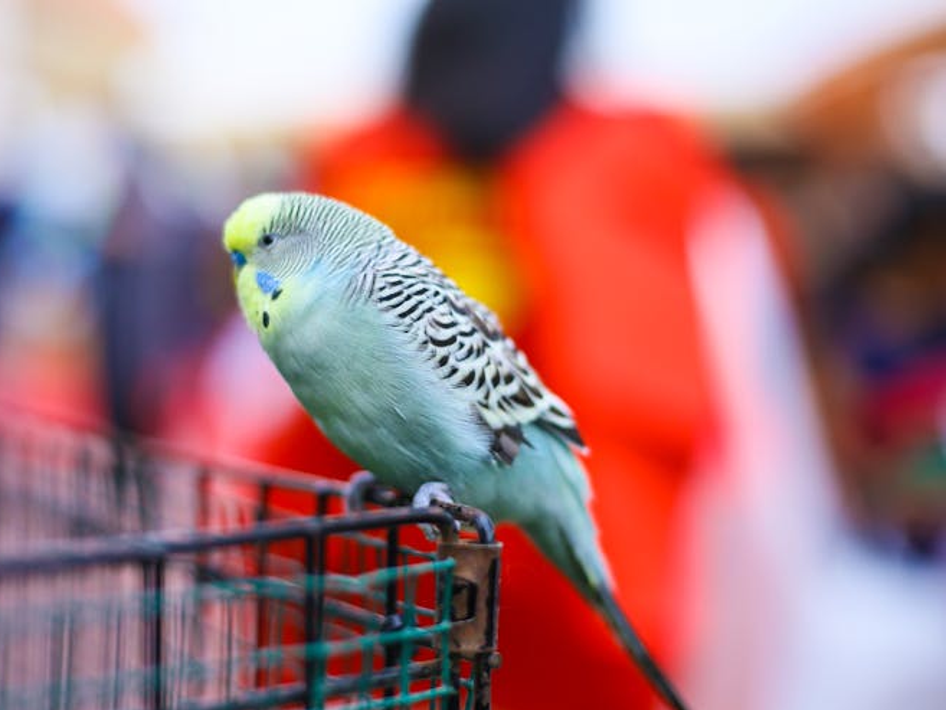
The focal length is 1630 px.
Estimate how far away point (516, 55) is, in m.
0.616
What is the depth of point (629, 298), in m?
0.618
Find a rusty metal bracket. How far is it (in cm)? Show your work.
Pixel: (474, 596)
Edges: (473, 543), (474, 660)
Size in the image = √((474 - 473)² + (660 - 543)²) = 117 px
True size ≈ 3.0 cm
Depth = focal length · true size / size in the image = 1630 · 3.0 / 117 = 41.8 cm
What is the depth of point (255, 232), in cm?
41.3
